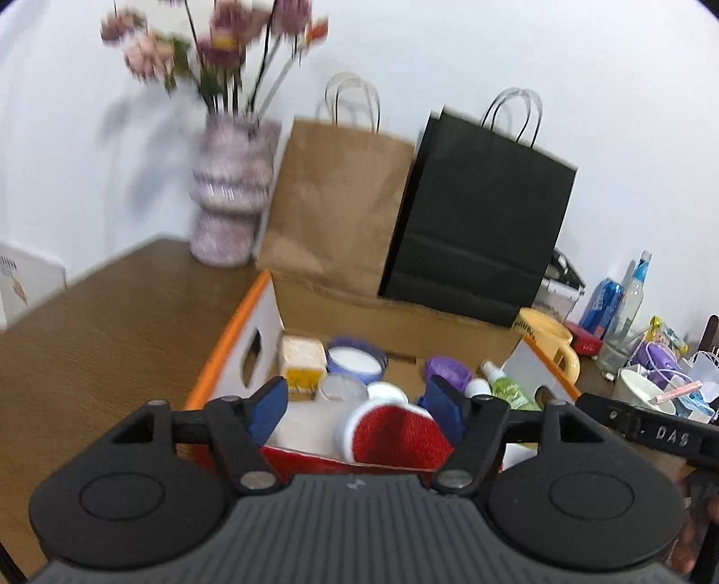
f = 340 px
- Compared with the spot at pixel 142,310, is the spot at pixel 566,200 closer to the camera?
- No.
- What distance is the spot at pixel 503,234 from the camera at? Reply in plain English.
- Maybe 47.9 cm.
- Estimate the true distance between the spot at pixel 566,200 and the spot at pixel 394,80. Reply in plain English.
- Somewhere around 35.1 cm.
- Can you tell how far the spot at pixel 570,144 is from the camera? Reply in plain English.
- 51.1 cm.
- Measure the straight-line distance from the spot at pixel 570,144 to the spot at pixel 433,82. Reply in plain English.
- Best guess: 29.7 cm.
